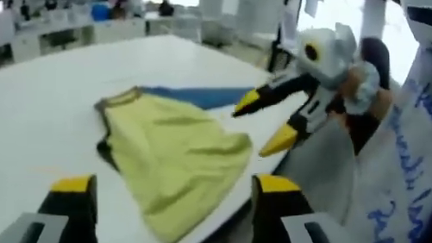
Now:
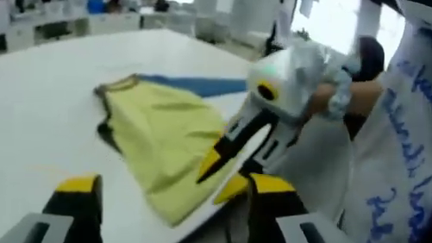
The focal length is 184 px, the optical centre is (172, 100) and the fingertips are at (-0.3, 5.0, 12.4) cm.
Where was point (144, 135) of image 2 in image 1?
[143, 153]
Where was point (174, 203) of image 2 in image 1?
[171, 224]
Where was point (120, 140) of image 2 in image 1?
[118, 158]
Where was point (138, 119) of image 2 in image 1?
[137, 136]
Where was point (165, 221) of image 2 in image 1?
[161, 242]
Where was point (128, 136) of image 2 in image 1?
[127, 153]
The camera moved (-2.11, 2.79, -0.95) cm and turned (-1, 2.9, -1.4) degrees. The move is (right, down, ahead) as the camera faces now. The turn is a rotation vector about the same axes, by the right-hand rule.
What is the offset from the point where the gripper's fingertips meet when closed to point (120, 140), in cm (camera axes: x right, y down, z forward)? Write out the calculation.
Same point in image 1: (118, 158)
Lens distortion: too large to triangulate
Depth by eye ≈ 34.8 cm
Right of the camera ≈ -10.4 cm
Down from the camera ≈ 8.0 cm
From the fingertips = (right, down, depth) - fingertips = (-10.4, 8.0, 34.8) - (-0.3, 5.0, 12.4) = (-10.1, 3.0, 22.4) cm
Would the fingertips close on that exact spot? no
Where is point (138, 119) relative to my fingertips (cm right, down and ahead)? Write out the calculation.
Same point in image 1: (137, 136)
Lens distortion: too large to triangulate
Depth by eye ≈ 38.3 cm
Right of the camera ≈ -7.3 cm
Down from the camera ≈ 4.0 cm
From the fingertips = (right, down, depth) - fingertips = (-7.3, 4.0, 38.3) - (-0.3, 5.0, 12.4) = (-7.0, -1.0, 25.9) cm
Would the fingertips close on that exact spot? no
